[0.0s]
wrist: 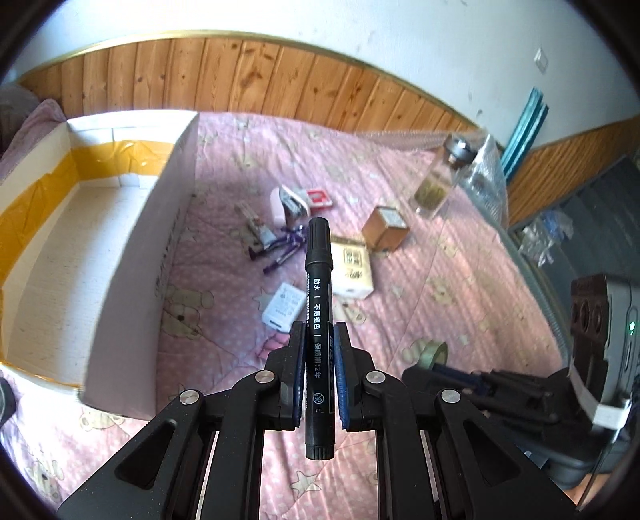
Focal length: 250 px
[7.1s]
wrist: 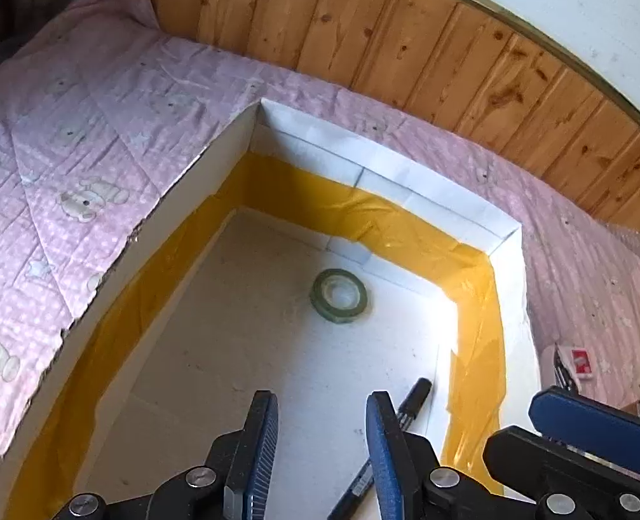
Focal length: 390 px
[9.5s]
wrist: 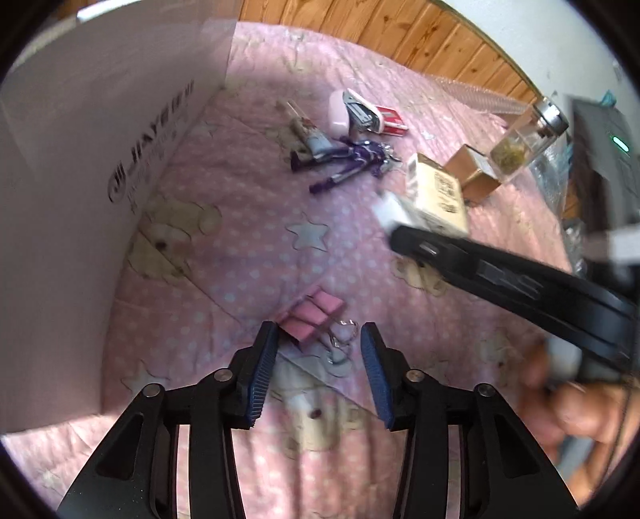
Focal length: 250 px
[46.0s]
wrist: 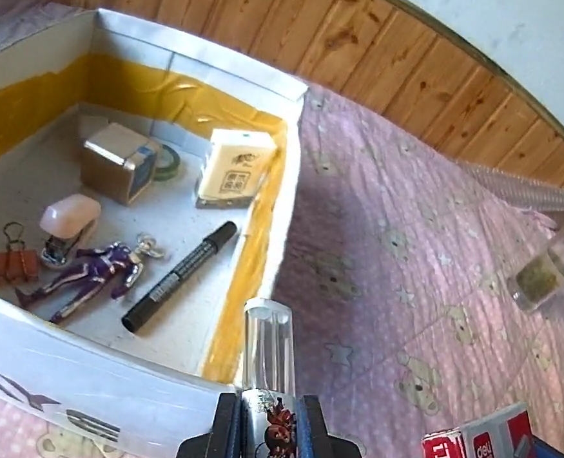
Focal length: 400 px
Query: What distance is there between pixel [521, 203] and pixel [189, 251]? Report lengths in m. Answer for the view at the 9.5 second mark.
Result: 0.509 metres
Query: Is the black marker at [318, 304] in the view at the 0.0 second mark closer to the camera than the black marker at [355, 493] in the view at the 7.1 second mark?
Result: Yes
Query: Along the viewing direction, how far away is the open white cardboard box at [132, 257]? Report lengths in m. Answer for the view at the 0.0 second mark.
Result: 0.113 metres
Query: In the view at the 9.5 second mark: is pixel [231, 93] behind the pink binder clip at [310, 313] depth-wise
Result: Yes
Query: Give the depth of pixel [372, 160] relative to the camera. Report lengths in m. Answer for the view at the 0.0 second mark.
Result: 0.568 metres
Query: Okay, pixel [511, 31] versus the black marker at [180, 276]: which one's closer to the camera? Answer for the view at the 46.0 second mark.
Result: The black marker at [180, 276]
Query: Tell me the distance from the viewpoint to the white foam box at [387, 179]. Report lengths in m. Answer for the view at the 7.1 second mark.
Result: 0.286 metres
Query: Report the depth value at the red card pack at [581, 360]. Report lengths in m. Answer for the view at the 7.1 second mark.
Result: 0.361 metres
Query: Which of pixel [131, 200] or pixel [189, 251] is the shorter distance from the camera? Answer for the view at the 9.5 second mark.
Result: Pixel [131, 200]
